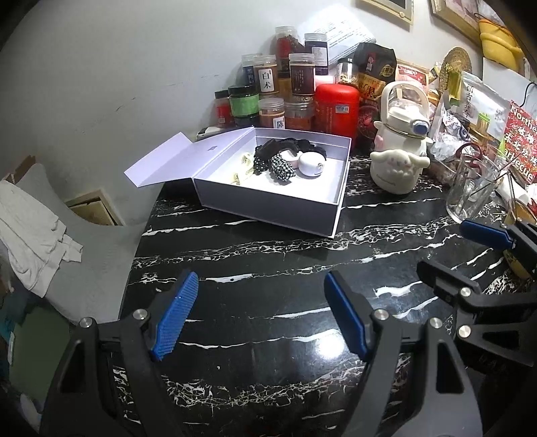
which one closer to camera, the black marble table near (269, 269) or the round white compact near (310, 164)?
The black marble table.
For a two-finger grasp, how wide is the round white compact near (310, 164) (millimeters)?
50 mm.
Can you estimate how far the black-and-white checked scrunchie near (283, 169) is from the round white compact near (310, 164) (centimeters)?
5.1 cm.
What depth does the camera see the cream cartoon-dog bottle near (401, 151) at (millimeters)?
251 mm.
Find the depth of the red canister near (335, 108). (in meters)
0.366 m.
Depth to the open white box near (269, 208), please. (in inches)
11.3 in.
